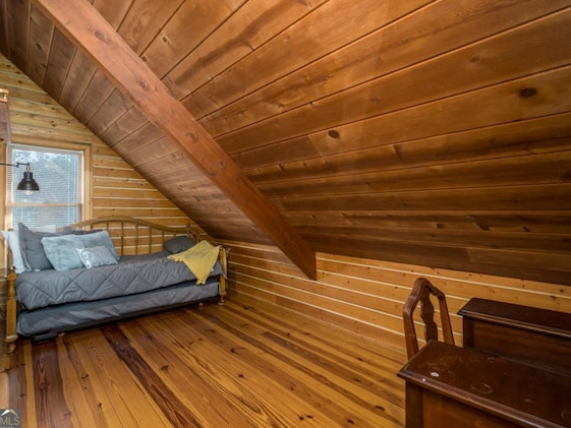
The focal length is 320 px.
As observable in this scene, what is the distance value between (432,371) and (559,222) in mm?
1030

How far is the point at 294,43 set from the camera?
4.47 feet

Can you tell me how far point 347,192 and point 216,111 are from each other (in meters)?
1.00

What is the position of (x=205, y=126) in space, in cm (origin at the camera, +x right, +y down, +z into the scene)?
(-57, -62, 223)

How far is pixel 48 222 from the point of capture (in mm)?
3499

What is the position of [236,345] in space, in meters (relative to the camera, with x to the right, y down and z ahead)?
(-0.40, 1.08, 2.60)

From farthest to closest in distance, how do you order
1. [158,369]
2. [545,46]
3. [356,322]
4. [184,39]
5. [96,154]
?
[96,154] > [356,322] > [158,369] > [184,39] > [545,46]

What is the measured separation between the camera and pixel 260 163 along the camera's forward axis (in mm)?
2281

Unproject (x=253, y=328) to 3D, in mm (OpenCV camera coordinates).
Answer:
(-297, 1077, 2962)

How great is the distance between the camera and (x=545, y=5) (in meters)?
0.88

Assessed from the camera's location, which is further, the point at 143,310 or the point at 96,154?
the point at 96,154

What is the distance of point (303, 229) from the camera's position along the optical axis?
282cm

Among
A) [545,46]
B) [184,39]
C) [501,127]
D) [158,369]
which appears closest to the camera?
[545,46]

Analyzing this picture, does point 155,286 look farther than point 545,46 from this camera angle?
Yes

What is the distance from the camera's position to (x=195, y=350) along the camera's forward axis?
250 cm

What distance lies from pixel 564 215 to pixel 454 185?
0.46 m

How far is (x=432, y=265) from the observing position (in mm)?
2299

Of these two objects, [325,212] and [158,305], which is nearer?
[325,212]

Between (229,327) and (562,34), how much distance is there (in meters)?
2.92

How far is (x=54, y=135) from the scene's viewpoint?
3.46 meters

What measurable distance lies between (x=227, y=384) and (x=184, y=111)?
6.00 ft

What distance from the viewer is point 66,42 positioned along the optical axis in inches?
89.4

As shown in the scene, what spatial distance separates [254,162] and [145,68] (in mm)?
905
